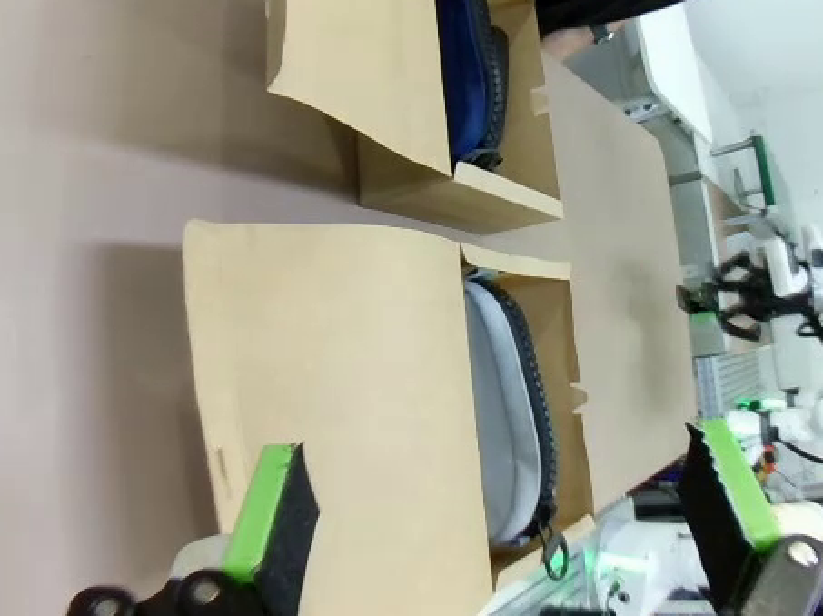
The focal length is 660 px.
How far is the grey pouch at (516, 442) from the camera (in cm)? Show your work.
True size ≈ 20.0 cm
Endpoints: (502, 290), (526, 541)
Size in pixels = √((526 - 502)² + (541 - 290)²) = 252 px
Depth = focal length × true size / size in pixels = 660 × 20.0 / 252 = 52.4 cm
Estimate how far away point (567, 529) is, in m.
0.53
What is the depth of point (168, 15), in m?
0.36
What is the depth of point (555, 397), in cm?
60.8
